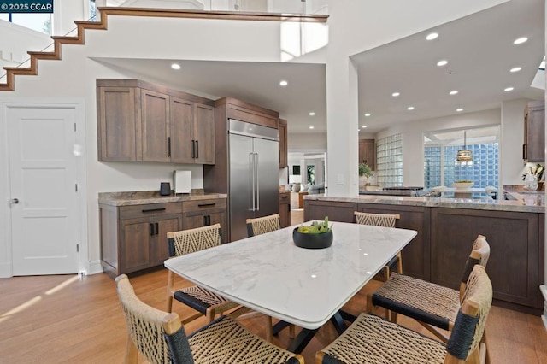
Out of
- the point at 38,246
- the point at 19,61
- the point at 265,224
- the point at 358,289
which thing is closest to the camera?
the point at 358,289

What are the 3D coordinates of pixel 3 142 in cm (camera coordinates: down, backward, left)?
(-47, -313, 317)

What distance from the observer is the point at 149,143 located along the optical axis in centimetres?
353

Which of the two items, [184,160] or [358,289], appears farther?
[184,160]

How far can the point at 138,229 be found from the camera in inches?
124

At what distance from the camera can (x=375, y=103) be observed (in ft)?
18.1

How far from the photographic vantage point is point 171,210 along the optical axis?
345 cm

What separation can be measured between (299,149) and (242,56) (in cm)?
539

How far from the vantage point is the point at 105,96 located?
3.35 meters

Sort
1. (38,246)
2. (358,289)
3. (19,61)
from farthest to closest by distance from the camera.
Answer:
(19,61)
(38,246)
(358,289)

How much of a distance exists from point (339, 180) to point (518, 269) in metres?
1.82

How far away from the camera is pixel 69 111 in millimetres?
3260

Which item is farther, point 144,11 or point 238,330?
point 144,11

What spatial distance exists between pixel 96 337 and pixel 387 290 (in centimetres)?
209

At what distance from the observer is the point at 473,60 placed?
3.41m

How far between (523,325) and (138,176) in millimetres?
4369

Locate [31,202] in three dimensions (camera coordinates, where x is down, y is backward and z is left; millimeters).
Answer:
(253, -3221, 2933)

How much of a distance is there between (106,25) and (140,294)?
321cm

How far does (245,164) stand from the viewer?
445 cm

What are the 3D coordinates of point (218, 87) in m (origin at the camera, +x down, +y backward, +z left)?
(-1.54, -4.35, 0.90)

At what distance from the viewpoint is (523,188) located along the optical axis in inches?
195

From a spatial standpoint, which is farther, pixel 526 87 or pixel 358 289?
pixel 526 87

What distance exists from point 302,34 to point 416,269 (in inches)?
122
